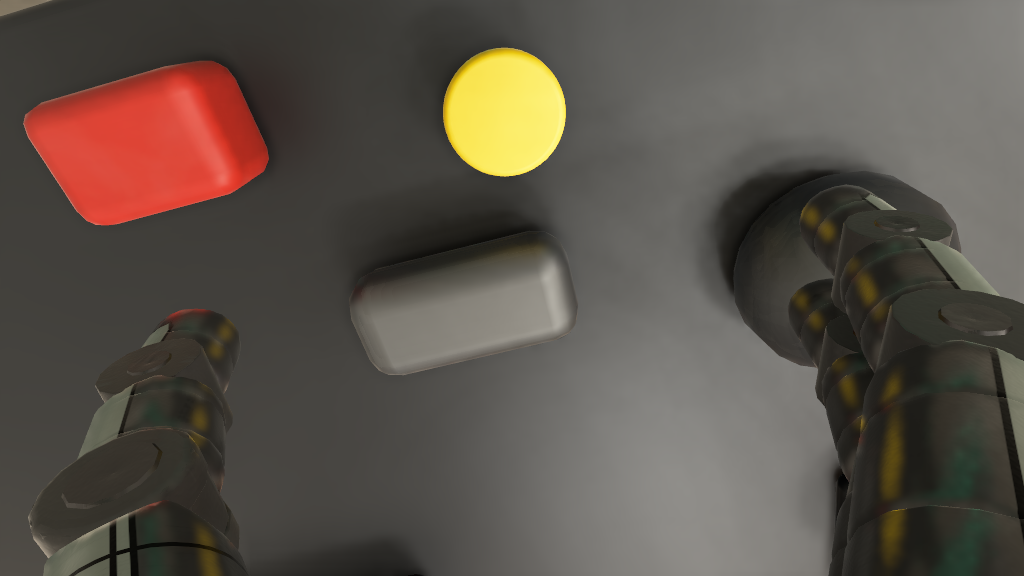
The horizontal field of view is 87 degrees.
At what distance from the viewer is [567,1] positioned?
270 millimetres

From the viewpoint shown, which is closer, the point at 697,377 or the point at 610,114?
the point at 610,114

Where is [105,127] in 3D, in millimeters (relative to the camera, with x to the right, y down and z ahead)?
(-179, -71, 238)

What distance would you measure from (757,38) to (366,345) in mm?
269

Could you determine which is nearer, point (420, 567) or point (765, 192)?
point (765, 192)

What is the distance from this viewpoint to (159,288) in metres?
0.335

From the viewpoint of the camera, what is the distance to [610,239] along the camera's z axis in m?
0.329

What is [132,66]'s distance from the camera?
27.8 centimetres

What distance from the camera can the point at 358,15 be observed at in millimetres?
270

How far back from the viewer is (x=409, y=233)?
0.323 metres

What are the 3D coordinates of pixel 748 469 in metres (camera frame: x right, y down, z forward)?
(0.184, 0.141, 0.420)

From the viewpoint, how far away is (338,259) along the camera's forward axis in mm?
330

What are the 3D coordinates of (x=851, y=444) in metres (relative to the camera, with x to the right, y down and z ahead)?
(0.056, 0.026, 0.089)

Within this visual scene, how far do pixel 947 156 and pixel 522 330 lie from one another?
0.870 ft

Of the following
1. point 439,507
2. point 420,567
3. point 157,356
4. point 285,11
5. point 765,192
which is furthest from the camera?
point 420,567

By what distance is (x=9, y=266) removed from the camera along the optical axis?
325 mm

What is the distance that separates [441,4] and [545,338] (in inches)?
7.20

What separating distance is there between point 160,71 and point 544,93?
0.169 metres

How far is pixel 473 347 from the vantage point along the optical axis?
30.9cm

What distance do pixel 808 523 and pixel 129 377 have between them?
505 millimetres

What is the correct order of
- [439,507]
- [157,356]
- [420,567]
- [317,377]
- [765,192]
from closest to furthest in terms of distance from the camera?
1. [157,356]
2. [765,192]
3. [317,377]
4. [439,507]
5. [420,567]

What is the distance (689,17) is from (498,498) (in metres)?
0.354

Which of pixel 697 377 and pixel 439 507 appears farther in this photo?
pixel 439 507
